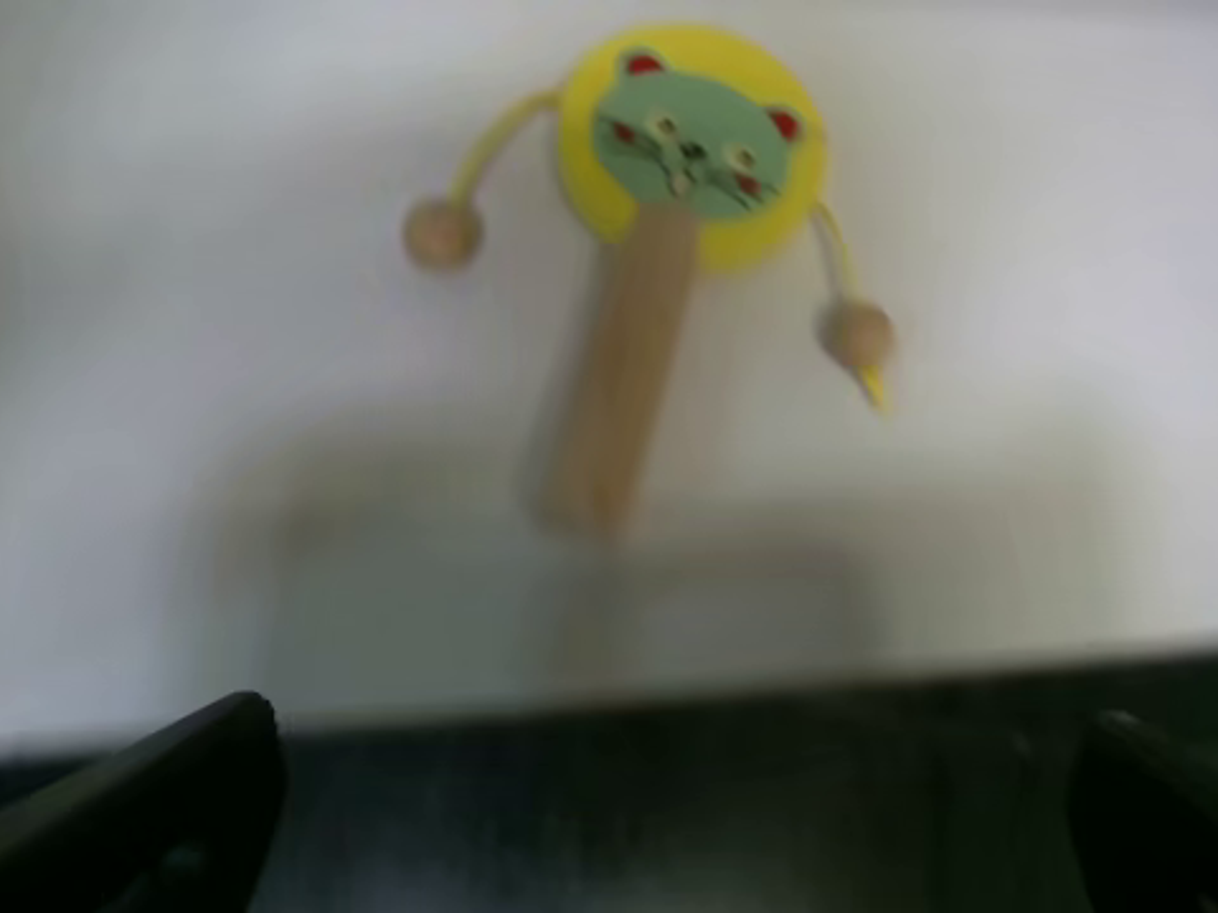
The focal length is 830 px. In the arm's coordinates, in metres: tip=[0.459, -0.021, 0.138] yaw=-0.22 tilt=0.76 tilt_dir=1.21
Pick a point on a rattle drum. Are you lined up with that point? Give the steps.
Rattle drum: at (640, 280)
Spot straight below the gripper: (650, 709)
Error right in the image ≈ -0.005 m
Error up in the image ≈ 0.071 m
Image right, in the arm's axes = (cos(yaw), sin(yaw)) = (cos(-0.22), sin(-0.22)) = (0.976, -0.218)
Image up, in the arm's axes = (-sin(yaw), cos(yaw)) = (0.218, 0.976)
Move = error right · image right + error up · image up = -0.005 · (0.976, -0.218) + 0.071 · (0.218, 0.976) = (0.011, 0.070) m
New position = tip + move = (0.459, -0.021) + (0.011, 0.070) = (0.470, 0.049) m
Distance to move = √(0.011² + 0.070²) = 0.071 m
Lined up (within 0.02 m)? 0.071 ≥ 0.02, so no
